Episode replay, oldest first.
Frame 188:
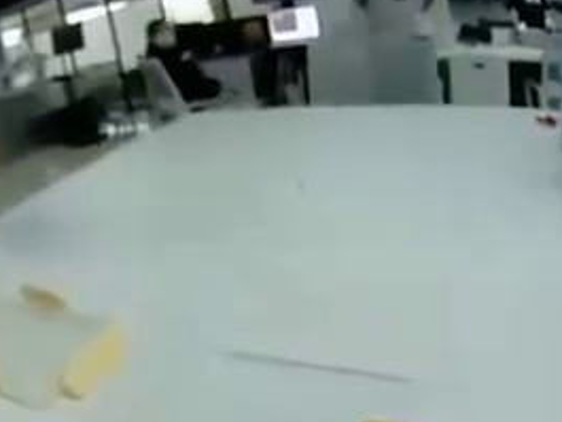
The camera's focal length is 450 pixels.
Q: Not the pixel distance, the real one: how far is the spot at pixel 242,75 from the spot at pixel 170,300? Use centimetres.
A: ~448 centimeters
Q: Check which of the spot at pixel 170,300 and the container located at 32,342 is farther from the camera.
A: the spot at pixel 170,300
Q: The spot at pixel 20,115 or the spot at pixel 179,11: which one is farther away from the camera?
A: the spot at pixel 179,11
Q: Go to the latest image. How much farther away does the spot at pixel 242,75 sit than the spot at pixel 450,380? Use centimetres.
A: ~433 centimeters
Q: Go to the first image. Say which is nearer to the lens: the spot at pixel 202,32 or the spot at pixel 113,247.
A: the spot at pixel 113,247
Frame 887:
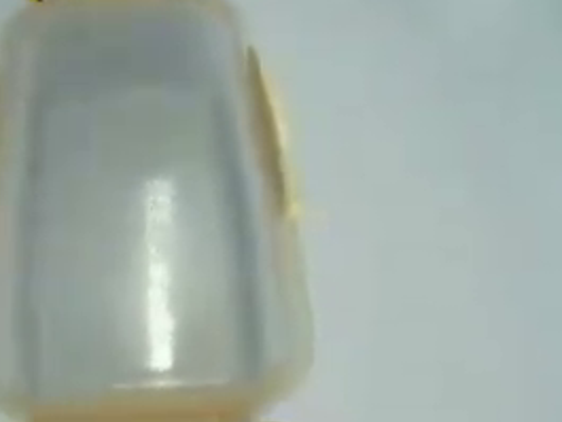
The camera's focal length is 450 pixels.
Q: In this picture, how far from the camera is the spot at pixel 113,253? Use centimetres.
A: ~20 centimeters
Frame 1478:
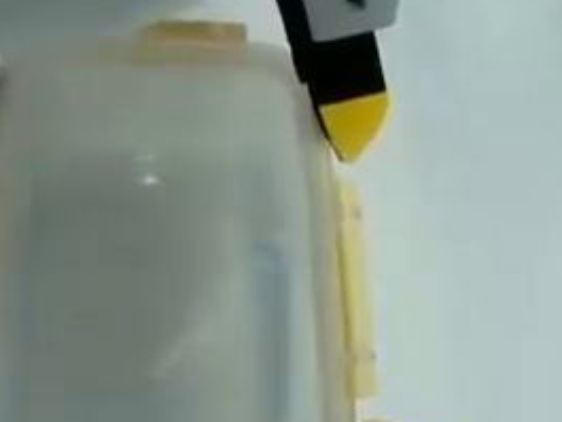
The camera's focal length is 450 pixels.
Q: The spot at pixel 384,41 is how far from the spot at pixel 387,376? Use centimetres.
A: ~21 centimeters
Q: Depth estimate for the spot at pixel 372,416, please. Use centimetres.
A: ~19 centimeters
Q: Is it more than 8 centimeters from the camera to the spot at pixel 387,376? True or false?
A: true
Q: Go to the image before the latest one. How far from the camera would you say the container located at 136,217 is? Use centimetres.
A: ~21 centimeters
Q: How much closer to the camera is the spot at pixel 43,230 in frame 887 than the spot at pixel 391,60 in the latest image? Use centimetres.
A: 9 centimeters
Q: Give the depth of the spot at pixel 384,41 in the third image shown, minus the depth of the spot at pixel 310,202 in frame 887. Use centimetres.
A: 5 centimeters
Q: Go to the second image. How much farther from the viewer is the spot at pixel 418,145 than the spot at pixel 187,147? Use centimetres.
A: ~4 centimeters
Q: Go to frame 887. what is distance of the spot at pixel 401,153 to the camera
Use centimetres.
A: ~27 centimeters
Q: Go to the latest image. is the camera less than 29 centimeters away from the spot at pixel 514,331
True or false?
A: true
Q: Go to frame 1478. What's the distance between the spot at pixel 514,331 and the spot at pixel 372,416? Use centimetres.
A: ~11 centimeters
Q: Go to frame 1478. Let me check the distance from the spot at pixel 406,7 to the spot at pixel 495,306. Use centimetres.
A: ~22 centimeters
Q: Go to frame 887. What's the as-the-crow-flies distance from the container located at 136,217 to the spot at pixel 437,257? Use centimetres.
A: ~17 centimeters
